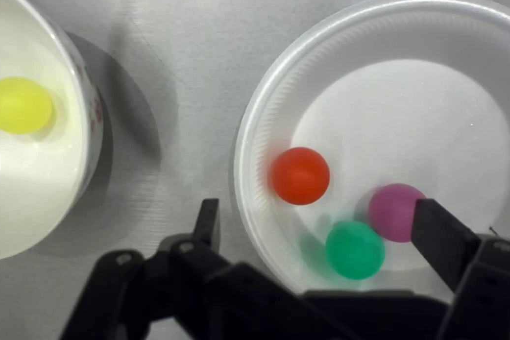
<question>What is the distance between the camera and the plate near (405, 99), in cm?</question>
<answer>25</answer>
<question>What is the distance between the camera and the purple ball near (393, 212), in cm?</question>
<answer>23</answer>
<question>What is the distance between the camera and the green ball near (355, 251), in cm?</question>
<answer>23</answer>
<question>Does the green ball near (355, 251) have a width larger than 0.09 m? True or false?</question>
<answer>False</answer>
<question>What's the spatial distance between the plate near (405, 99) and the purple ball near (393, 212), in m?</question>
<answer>0.08</answer>
